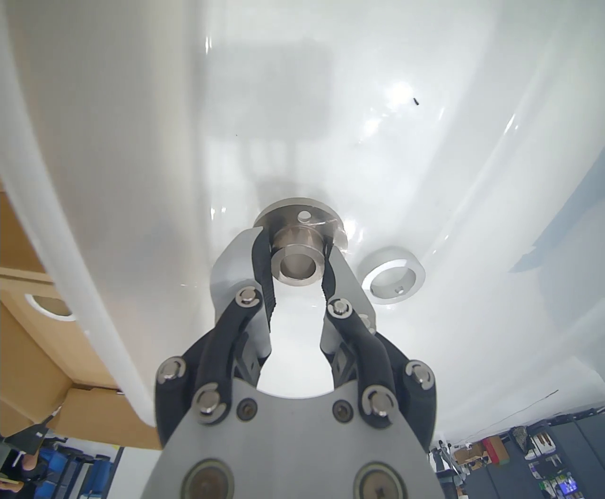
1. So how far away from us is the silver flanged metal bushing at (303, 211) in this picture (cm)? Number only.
13
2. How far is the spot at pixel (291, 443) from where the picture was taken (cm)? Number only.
5
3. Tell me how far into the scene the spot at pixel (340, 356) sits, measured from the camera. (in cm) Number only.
9
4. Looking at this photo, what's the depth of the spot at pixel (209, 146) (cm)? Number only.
13
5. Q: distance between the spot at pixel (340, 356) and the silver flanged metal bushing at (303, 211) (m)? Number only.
0.08
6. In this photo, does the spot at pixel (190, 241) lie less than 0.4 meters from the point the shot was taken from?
Yes.
